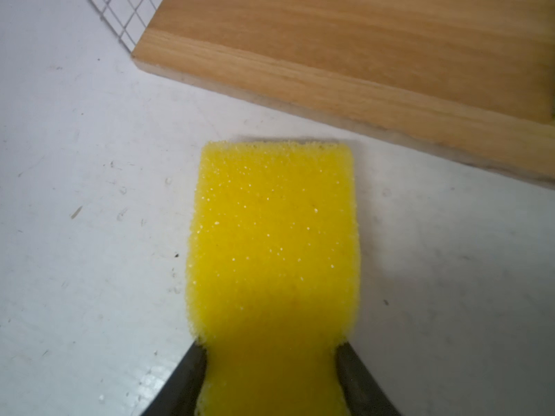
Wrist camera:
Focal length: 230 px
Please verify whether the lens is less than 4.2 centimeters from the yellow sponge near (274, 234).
No.
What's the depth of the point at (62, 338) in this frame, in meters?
Somewhere near 0.117 meters.
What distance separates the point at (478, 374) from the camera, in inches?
The camera is 3.8 inches from the point at (478, 374).
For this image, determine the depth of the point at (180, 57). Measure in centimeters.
Close to 12.9 centimeters.
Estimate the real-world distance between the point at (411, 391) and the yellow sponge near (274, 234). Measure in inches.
approx 3.2 inches
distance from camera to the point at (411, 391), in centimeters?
The depth is 9.8 centimeters.
